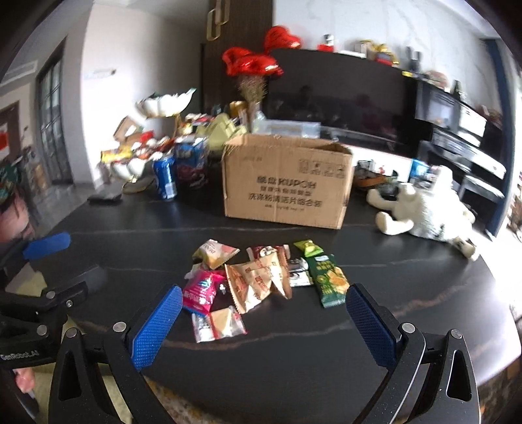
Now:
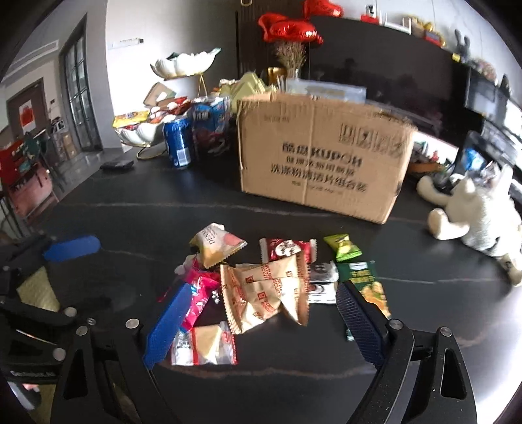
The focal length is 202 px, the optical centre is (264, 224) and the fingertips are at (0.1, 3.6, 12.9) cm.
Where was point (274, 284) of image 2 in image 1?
[265, 270]
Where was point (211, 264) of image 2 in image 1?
[215, 267]
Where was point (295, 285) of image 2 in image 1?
[279, 271]
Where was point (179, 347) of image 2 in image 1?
[201, 328]
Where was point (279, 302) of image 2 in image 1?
[270, 281]
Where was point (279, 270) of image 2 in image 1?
[267, 261]
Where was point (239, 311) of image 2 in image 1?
[242, 295]
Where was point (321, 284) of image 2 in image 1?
[296, 272]
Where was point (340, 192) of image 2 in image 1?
[302, 209]
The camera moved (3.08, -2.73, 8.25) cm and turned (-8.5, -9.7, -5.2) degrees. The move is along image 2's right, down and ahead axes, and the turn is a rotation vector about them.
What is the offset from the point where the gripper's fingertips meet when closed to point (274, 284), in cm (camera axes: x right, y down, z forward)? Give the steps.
Same point in image 1: (265, 270)
Lens distortion: small
Corrected for the turn = (265, 270) rotated by (8.5, 9.7, 5.2) degrees = (296, 241)
Disparity in y = 241 - 284 = -43 px
Pixels from centre = 241 - 224 = 17 px
Depth = (focal length * move down - pixels from centre * move ahead) / disparity = (202 * (-2.73) - 17 * 8.25) / (-43) = (-551.46 - 140.25) / (-43) = -691.71 / (-43) = 16.1 cm
Right of the camera ~ 0.8 cm
Down from the camera ~ 5.0 cm
Offset = (right, down, depth) - fingertips = (0.8, 5.0, 16.1) - (0.1, 3.6, 12.9) = (0.7, 1.4, 3.2) cm
Would closing now pinch that exact spot? no
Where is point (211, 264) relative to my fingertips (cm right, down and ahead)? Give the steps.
Same point in image 1: (215, 267)
Lens distortion: small
Corrected for the turn = (215, 267) rotated by (8.5, 9.7, 5.2) degrees = (249, 233)
Disparity in x = 249 - 211 = 38 px
Pixels from centre = 249 - 264 = -15 px
Depth = (focal length * move right - pixels from centre * move ahead) / disparity = (202 * 3.08 - (-15) * 8.25) / 38 = (622.16 - (-123.75)) / 38 = 745.91 / 38 = 19.6 cm
Right of the camera ~ -5.3 cm
Down from the camera ~ 4.0 cm
Offset = (right, down, depth) - fingertips = (-5.3, 4.0, 19.6) - (0.1, 3.6, 12.9) = (-5.4, 0.4, 6.7) cm
Would closing now pinch that exact spot? no
